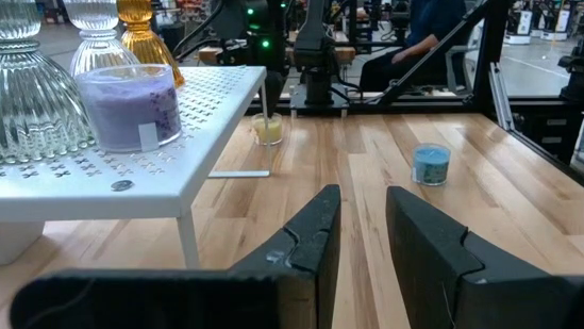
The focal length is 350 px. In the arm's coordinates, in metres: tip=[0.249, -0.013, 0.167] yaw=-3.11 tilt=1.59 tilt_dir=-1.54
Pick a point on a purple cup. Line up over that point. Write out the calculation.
Purple cup: at (131, 108)
Going straight down, the gripper lands: below the picture
Error right in the picture ≈ -0.125 m
Error up in the picture ≈ 0.091 m
Picture right, in the arm's axes = (cos(yaw), sin(yaw)) = (cos(-3.11), sin(-3.11)) = (-1.000, -0.032)
Picture up, in the arm's axes = (-sin(yaw), cos(yaw)) = (0.032, -1.000)
Move = error right × picture right + error up × picture up = -0.125 × (-1.000, -0.032) + 0.091 × (0.032, -1.000) = (0.128, -0.087) m
Target = tip + move = (0.249, -0.013) + (0.128, -0.087) = (0.377, -0.100) m
Length of the move = √(0.128² + (-0.087)²) = 0.155 m
Lined up before moving (within 0.02 m)? 0.155 ≥ 0.02, so no
